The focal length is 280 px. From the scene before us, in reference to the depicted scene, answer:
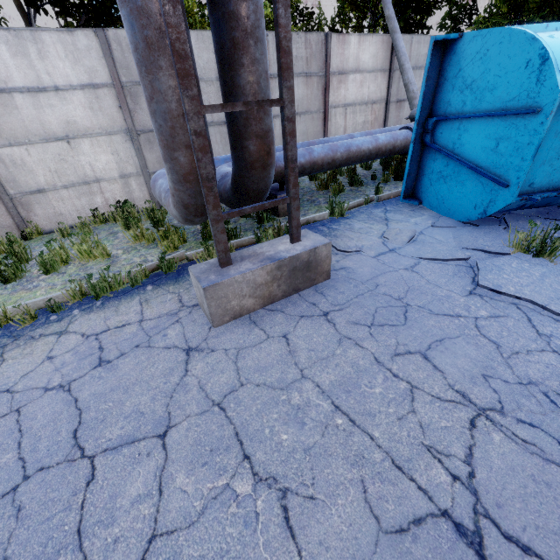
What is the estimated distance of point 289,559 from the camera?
62.5 inches

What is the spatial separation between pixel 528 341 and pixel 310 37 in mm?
8954

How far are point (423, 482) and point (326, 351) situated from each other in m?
1.28

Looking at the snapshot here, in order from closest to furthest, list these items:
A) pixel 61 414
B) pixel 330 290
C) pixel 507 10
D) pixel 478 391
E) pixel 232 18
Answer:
pixel 478 391, pixel 61 414, pixel 232 18, pixel 330 290, pixel 507 10

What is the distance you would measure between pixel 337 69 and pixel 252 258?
8.41 m

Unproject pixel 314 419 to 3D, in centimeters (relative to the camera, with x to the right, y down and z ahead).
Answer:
(28, 113, 227)

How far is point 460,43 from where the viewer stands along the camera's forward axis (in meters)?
4.43

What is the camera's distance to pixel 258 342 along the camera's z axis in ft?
10.0

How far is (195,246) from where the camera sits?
5.36 metres

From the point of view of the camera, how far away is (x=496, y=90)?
4.09 metres

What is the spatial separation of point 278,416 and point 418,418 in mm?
1107

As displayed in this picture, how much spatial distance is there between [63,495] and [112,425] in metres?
0.51

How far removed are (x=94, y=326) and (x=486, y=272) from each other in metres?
5.05

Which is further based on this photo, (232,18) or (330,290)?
(330,290)

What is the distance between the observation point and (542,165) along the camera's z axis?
4.04 metres

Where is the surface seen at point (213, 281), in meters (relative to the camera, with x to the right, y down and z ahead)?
(-0.72, 0.01, 3.06)

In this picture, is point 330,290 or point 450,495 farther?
point 330,290

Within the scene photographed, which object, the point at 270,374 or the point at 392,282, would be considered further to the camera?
the point at 392,282

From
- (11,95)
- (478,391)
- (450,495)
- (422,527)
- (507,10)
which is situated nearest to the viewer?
(422,527)

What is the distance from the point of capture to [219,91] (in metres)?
7.17

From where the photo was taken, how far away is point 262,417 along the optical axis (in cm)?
232

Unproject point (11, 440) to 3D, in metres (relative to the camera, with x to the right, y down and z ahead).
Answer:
(-2.23, 1.34, 2.33)

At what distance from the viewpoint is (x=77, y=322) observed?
11.9 ft
